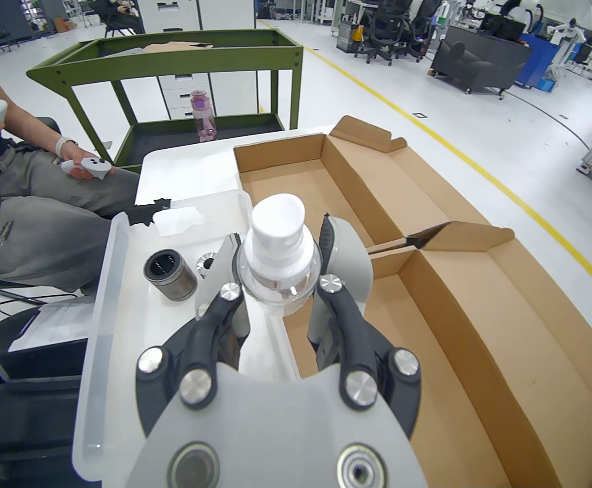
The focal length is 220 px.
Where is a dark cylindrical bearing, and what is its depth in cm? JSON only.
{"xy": [169, 273], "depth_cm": 28.4}
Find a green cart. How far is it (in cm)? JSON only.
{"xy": [184, 60], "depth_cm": 54.4}
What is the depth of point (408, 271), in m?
0.328
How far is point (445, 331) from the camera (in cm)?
27.7
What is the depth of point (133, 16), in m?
2.737
